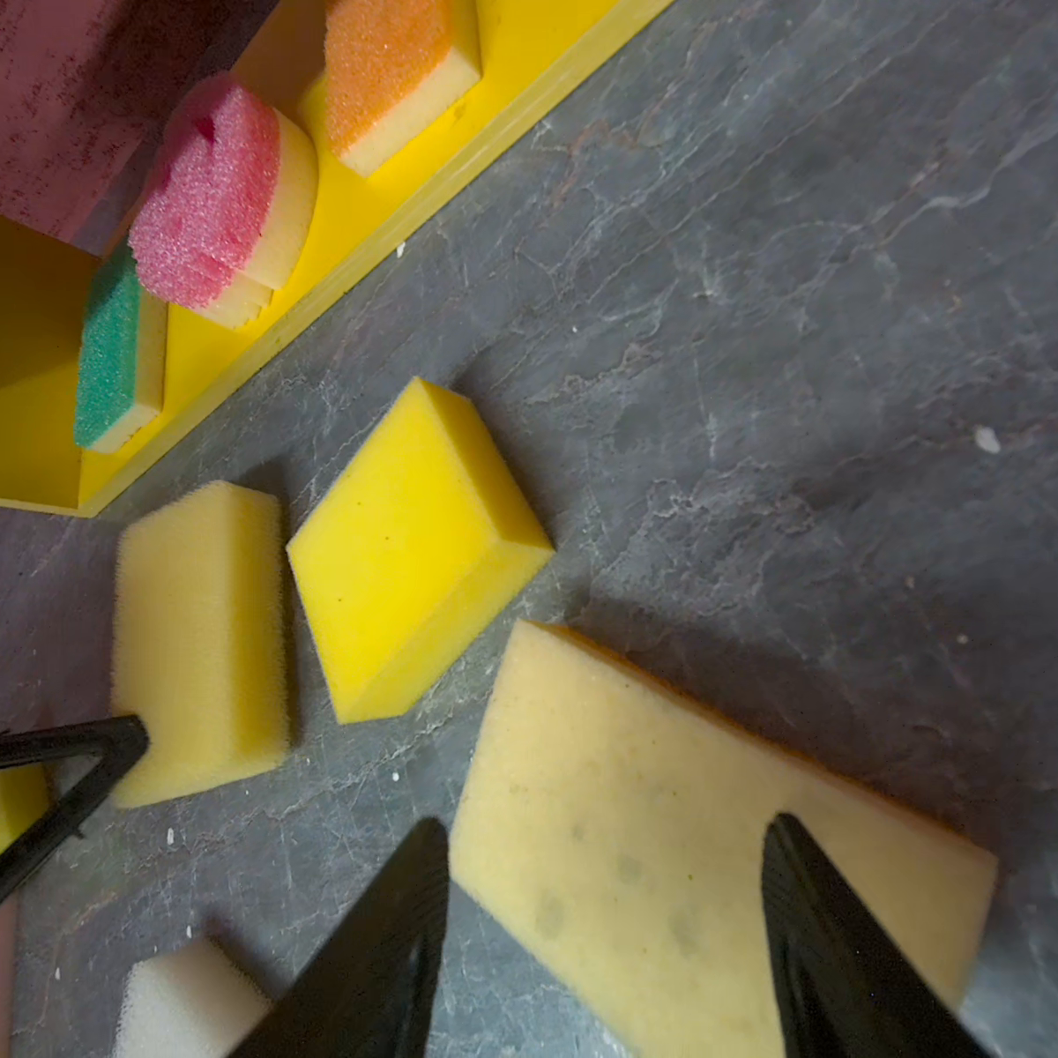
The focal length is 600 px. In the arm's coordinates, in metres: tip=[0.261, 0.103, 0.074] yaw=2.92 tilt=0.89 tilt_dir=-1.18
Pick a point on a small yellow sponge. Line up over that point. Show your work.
Small yellow sponge: at (420, 545)
Spot straight below the gripper: (697, 802)
Offset right in the image ≈ -0.085 m
Offset up in the image ≈ 0.060 m
Image right, in the arm's axes = (cos(yaw), sin(yaw)) = (cos(2.92), sin(2.92)) = (-0.976, 0.220)
Image up, in the arm's axes = (-sin(yaw), cos(yaw)) = (-0.220, -0.976)
Move = offset right * image right + offset up * image up = -0.085 * (-0.976, 0.220) + 0.060 * (-0.220, -0.976) = (0.070, -0.077) m
New position = tip + move = (0.261, 0.103) + (0.070, -0.077) = (0.331, 0.026) m
Length of the move = sqrt(0.070^2 + (-0.077)^2) = 0.104 m
Already lined up (within 0.02 m)? 0.104 >= 0.02, so no
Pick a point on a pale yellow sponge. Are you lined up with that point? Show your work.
Pale yellow sponge: at (620, 806)
Spot straight below the gripper: (697, 802)
Offset right in the image ≈ -0.020 m
Offset up in the image ≈ -0.003 m
Image right, in the arm's axes = (cos(yaw), sin(yaw)) = (cos(2.92), sin(2.92)) = (-0.976, 0.220)
Image up, in the arm's axes = (-sin(yaw), cos(yaw)) = (-0.220, -0.976)
Move = offset right * image right + offset up * image up = -0.020 * (-0.976, 0.220) + (-0.003) * (-0.220, -0.976) = (0.020, -0.001) m
New position = tip + move = (0.261, 0.103) + (0.020, -0.001) = (0.281, 0.102) m
Length of the move = sqrt(0.020^2 + (-0.001)^2) = 0.02002 m
Lined up (within 0.02 m)? 0.02002 >= 0.02, so no
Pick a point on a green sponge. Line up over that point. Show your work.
Green sponge: at (121, 368)
Spot straight below the gripper: (697, 802)
Offset right in the image ≈ -0.334 m
Offset up in the image ≈ 0.177 m
Image right, in the arm's axes = (cos(yaw), sin(yaw)) = (cos(2.92), sin(2.92)) = (-0.976, 0.220)
Image up, in the arm's axes = (-sin(yaw), cos(yaw)) = (-0.220, -0.976)
Move = offset right * image right + offset up * image up = -0.334 * (-0.976, 0.220) + 0.177 * (-0.220, -0.976) = (0.287, -0.246) m
New position = tip + move = (0.261, 0.103) + (0.287, -0.246) = (0.548, -0.143) m
Length of the move = sqrt(0.287^2 + (-0.246)^2) = 0.378 m
Already lined up (within 0.02 m)? 0.378 >= 0.02, so no
